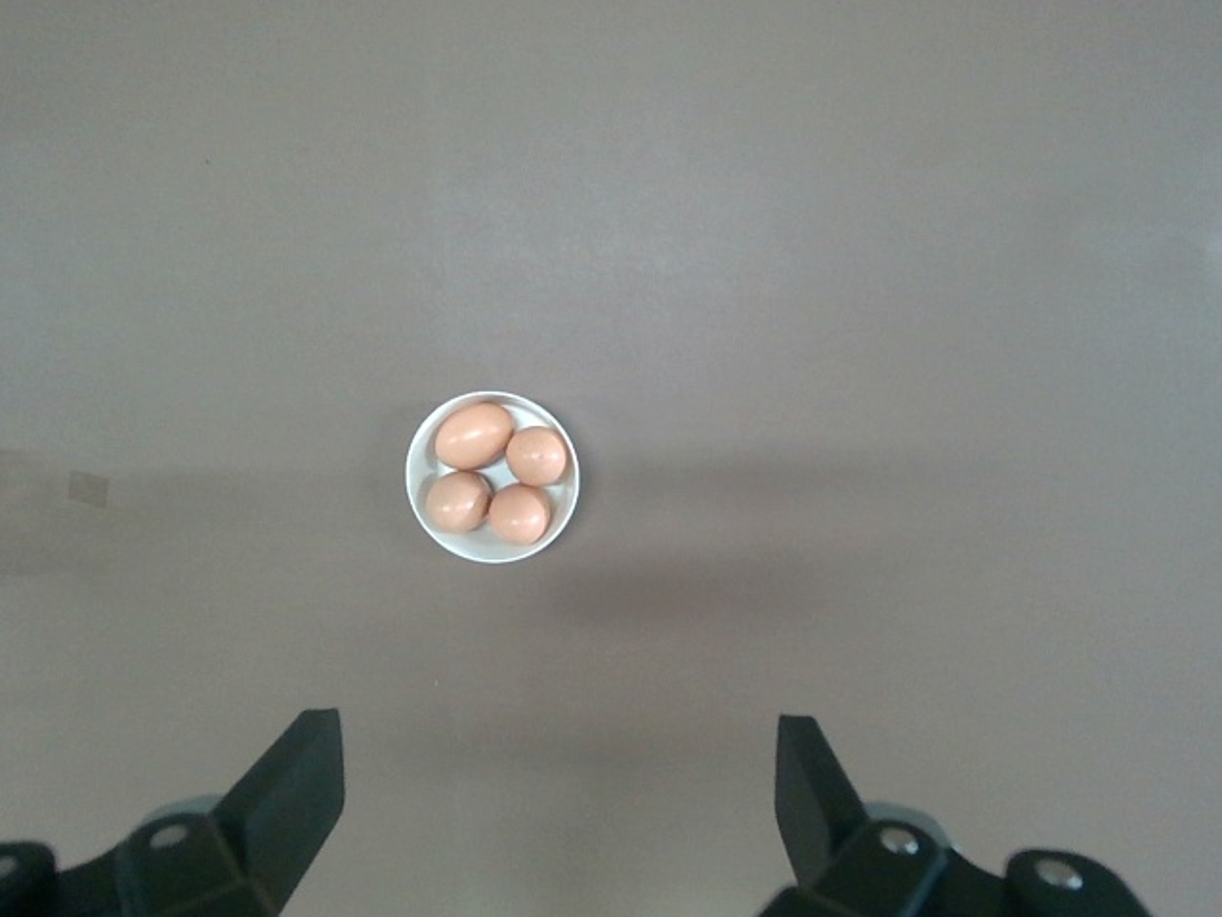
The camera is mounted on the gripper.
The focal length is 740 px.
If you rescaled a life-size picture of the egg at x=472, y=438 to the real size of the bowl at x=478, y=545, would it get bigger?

yes

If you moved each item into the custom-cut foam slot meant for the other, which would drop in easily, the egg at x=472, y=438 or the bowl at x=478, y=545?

the egg

